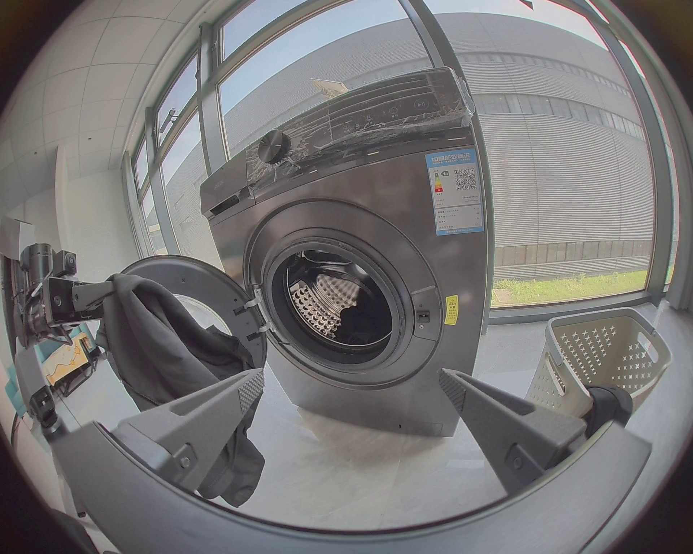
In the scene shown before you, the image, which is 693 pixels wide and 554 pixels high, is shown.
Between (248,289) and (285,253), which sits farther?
(248,289)

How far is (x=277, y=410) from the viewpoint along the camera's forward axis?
1.948 feet

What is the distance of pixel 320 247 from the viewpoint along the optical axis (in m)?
0.317

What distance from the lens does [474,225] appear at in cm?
21.0

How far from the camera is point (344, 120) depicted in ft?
0.700

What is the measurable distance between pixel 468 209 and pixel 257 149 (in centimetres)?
36.0

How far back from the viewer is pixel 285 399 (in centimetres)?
64.9

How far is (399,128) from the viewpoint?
0.190 metres

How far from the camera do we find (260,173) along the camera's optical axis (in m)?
0.288

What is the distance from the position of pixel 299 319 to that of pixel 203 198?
0.411 m

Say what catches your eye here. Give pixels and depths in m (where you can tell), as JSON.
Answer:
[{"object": "garment", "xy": [166, 354]}, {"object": "drum", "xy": [364, 318], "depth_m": 0.563}, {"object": "basket", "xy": [614, 346]}, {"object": "dark cloth", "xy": [609, 406]}]

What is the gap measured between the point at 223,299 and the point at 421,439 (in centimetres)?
64.1

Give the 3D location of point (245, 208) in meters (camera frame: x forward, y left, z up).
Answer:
(0.340, 0.206, 0.140)

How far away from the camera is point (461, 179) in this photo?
0.195 metres

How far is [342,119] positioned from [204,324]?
487mm

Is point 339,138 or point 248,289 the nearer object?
point 339,138

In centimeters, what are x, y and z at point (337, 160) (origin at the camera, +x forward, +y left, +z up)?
(24.1, 1.3, 16.7)

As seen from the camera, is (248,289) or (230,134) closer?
(248,289)
